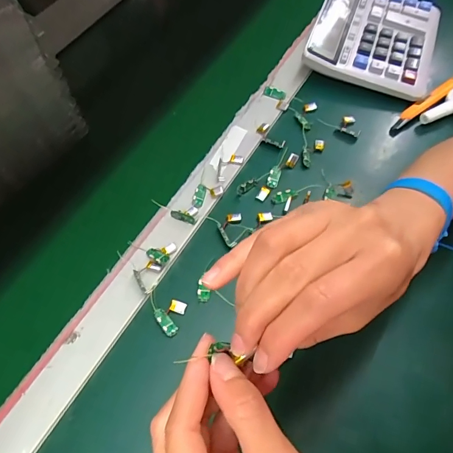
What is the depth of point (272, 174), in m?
0.438
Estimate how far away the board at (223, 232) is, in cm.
40.6
